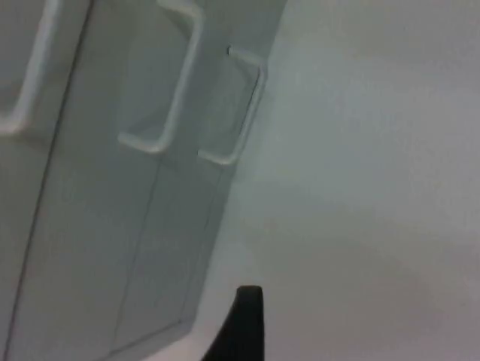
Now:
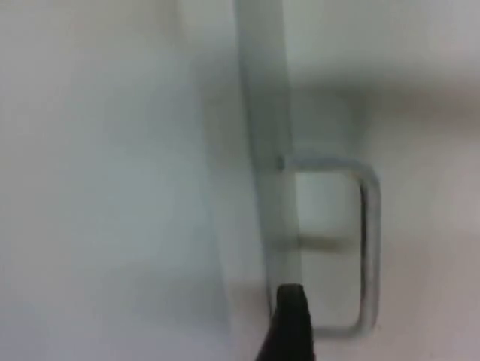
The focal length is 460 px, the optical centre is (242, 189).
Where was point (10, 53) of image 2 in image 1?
[313, 11]
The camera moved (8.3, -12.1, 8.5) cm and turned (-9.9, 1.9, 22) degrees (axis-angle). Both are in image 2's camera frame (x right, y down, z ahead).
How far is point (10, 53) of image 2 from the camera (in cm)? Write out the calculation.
In image 1: (313, 11)
Lens distortion: small
Corrected for the turn = (313, 11) rotated by (9.9, -1.9, -22) degrees = (209, -98)
Shift in x = 209 − 10 = 199 px
Pixels from centre = 209 − 242 = -33 px
Depth = (focal length × move right − pixels from centre × move ahead) / shift = (460 × 8.3 − (-33) × 8.5) / 199 = (3818 − (-280.5)) / 199 = 4098.5 / 199 = 20.6 cm
